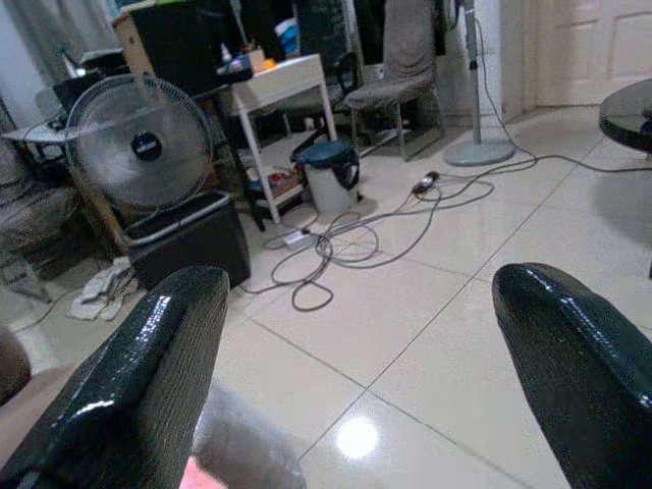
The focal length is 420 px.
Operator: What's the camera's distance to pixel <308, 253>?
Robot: 173.3cm
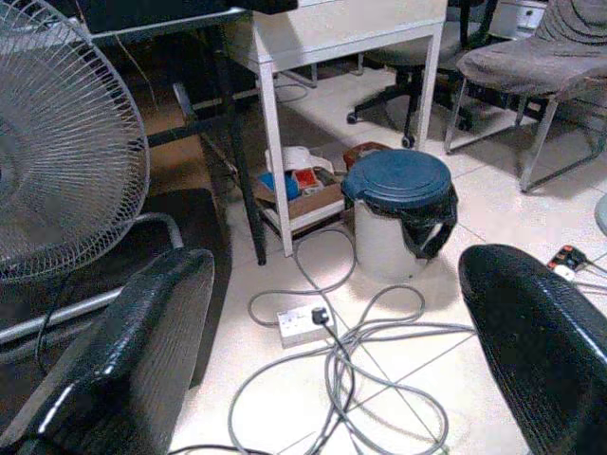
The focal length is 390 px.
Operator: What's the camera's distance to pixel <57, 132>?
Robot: 51.4cm
